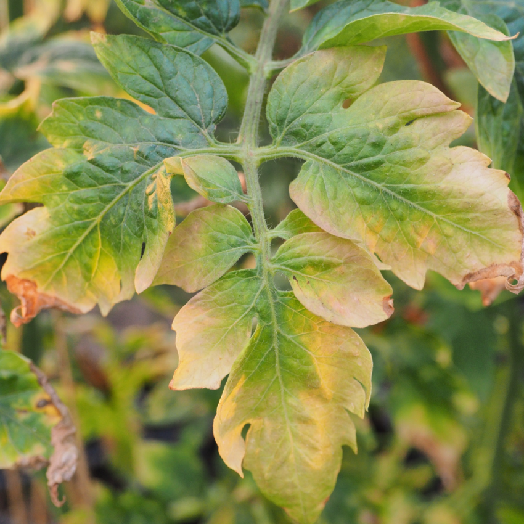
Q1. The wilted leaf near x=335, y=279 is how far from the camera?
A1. That's 21.7 cm.

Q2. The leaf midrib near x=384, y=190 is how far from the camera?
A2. That's 21.8 cm.

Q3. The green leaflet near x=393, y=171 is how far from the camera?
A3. That's 21.7 cm.

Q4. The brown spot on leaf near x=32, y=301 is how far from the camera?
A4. That's 22.1 cm.

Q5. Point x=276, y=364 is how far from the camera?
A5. That's 22.0 cm.

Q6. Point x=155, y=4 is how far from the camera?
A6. That's 23.8 cm.

